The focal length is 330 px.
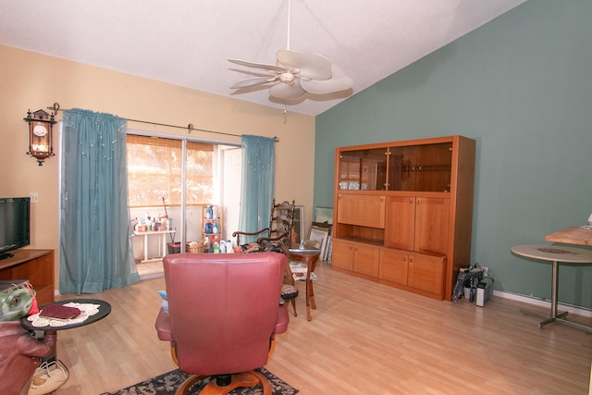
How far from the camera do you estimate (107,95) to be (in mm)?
4062

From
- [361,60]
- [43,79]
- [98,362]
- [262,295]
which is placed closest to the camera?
[262,295]

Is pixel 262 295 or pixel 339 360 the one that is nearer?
pixel 262 295

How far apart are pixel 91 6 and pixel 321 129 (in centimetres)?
402

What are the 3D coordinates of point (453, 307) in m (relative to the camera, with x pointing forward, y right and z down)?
(3.80, 1.79, 1.25)

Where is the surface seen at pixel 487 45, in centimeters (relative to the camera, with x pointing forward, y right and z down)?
(421, 241, -191)

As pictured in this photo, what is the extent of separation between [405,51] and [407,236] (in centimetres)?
250

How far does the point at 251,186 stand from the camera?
212 inches

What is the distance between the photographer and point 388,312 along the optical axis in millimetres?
3617

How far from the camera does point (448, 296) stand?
4000 millimetres

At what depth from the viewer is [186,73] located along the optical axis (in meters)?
4.36

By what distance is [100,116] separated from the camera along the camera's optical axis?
396cm

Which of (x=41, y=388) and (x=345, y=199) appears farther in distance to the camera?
(x=345, y=199)

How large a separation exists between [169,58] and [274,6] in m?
1.50

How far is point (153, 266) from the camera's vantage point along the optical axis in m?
5.24

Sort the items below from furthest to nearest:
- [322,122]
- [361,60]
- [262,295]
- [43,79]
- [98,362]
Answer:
[322,122]
[361,60]
[43,79]
[98,362]
[262,295]

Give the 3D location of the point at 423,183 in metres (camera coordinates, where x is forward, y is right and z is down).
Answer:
(4.36, 1.66, -0.18)

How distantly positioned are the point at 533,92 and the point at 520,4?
108cm

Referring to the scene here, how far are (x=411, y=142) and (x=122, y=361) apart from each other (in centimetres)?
392

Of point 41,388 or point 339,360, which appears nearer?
point 41,388

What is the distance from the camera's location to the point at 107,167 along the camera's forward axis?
159 inches

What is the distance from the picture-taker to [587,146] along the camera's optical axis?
3.53m

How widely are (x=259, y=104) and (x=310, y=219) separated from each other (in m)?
2.34
